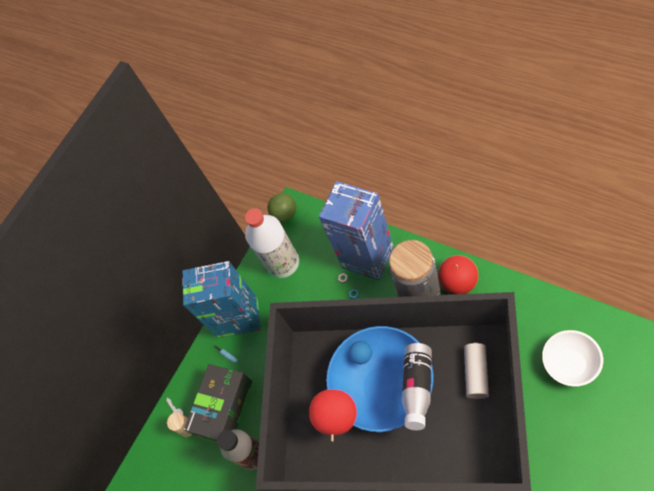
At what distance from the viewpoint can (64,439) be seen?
60.54 inches

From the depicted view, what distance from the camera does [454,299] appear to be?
3.728ft

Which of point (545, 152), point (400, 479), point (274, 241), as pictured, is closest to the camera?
point (400, 479)

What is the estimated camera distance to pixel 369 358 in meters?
1.197

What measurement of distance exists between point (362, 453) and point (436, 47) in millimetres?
1664

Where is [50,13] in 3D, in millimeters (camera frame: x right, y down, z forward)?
(-1148, -961, 2954)

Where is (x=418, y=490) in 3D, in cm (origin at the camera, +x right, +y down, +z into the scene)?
(13.2, 35.1, 102.0)

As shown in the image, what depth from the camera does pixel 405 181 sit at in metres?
2.240

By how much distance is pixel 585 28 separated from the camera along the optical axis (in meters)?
2.354

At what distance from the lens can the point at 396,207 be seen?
2205 mm

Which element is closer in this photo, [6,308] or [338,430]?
[338,430]

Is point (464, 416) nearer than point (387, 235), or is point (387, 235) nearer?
point (464, 416)

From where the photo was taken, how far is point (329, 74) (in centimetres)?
249.7

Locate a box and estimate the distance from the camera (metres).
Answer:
[218,403], 1.212 metres

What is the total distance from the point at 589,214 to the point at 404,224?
53.5 cm

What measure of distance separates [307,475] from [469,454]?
0.267 meters

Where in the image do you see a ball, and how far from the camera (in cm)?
[360,352], 118.8 cm

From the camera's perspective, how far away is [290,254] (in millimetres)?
1311

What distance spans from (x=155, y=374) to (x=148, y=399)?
7.0 centimetres
